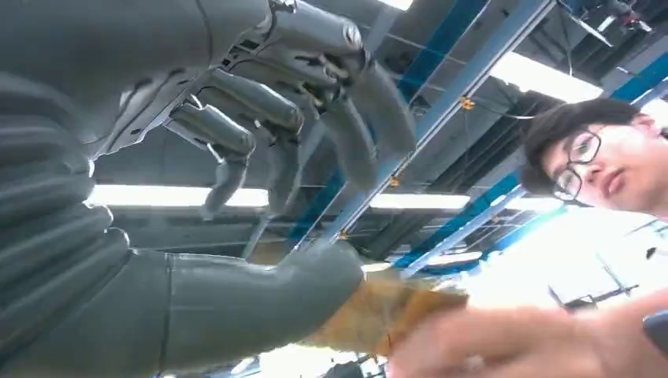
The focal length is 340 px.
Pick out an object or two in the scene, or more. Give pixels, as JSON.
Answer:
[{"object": "tan card", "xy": [394, 311]}]

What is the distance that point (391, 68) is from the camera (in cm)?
240.9
